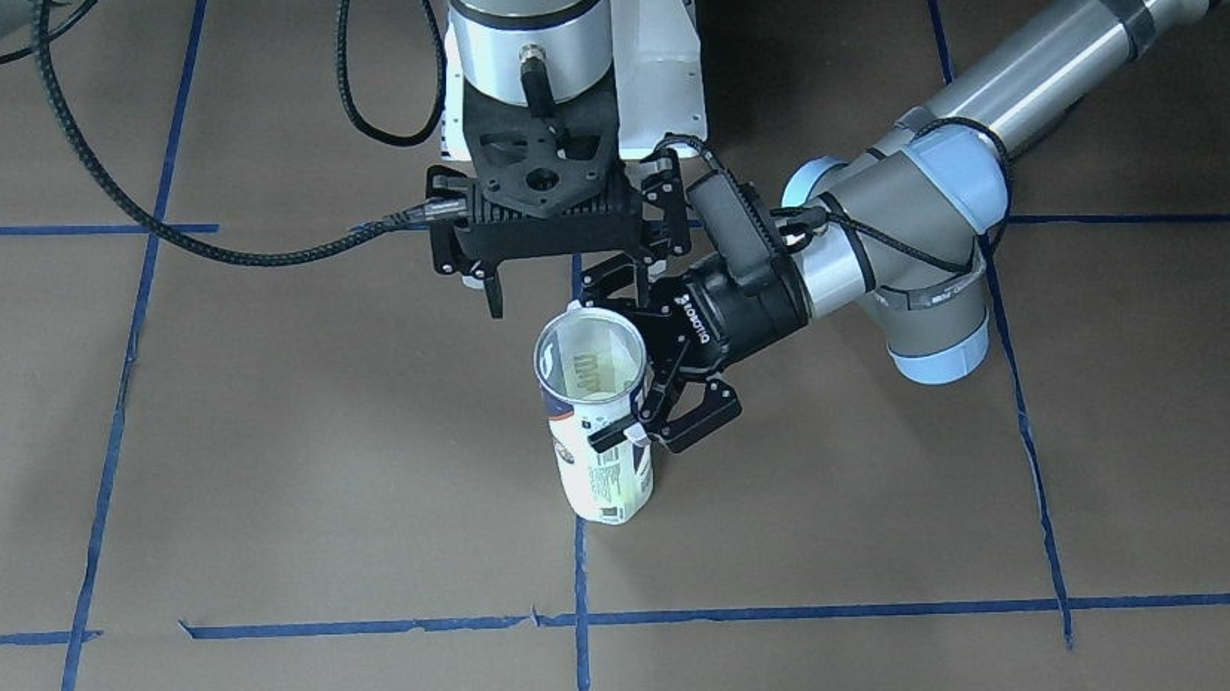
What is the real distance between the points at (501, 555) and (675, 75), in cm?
55.1
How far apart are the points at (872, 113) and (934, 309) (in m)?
0.433
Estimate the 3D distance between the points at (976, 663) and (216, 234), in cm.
78.5
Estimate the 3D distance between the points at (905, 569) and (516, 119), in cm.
52.4
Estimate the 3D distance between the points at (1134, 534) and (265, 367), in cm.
77.7
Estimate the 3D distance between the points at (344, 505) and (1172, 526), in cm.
71.1
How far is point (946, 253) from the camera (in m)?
0.693
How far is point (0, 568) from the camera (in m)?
0.831
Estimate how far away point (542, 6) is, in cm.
44.5
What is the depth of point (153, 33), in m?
1.070
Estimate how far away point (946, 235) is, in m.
0.682
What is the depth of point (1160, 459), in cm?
91.9
